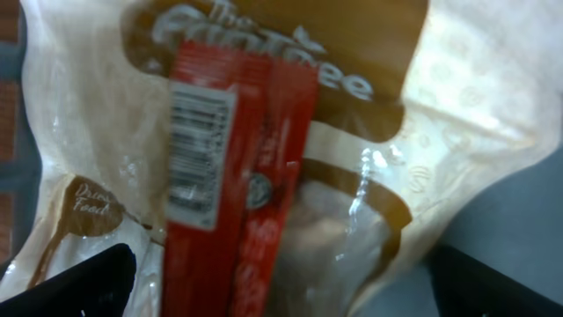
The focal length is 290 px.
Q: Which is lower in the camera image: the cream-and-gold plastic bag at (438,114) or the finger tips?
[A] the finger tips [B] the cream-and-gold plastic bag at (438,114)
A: A
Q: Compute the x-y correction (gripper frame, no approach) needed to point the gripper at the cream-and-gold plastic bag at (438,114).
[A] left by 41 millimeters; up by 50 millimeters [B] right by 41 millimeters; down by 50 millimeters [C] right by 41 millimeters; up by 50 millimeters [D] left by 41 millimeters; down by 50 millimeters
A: C
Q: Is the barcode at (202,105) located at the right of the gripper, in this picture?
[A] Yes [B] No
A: B
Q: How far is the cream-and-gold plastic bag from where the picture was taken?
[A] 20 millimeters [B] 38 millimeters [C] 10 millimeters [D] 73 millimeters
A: D
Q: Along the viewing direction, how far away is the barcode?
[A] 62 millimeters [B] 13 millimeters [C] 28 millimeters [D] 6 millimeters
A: A
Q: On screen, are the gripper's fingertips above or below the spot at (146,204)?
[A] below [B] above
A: A
